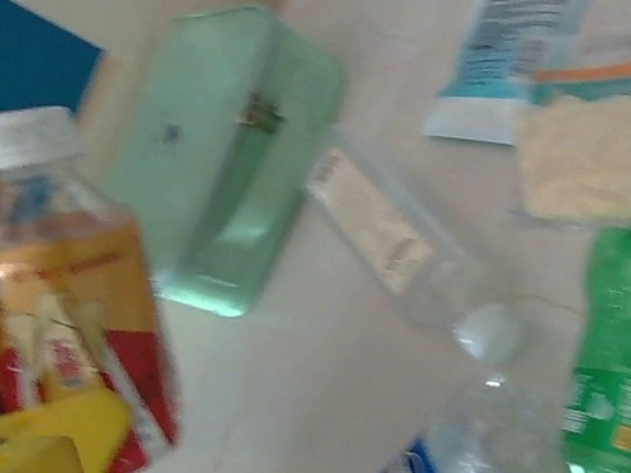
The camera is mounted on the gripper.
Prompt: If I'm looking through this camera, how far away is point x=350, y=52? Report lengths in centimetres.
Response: Estimated at 52.9 centimetres.

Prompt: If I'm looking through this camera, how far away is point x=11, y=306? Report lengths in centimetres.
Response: Estimated at 19.7 centimetres.

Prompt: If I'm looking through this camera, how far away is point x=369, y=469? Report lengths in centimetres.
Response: Estimated at 37.0 centimetres.

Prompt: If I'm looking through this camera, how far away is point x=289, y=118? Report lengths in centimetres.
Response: Estimated at 47.7 centimetres.

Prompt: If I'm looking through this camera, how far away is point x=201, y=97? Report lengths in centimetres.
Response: Estimated at 51.4 centimetres.

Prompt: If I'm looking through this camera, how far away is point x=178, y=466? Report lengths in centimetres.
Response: Estimated at 52.2 centimetres.

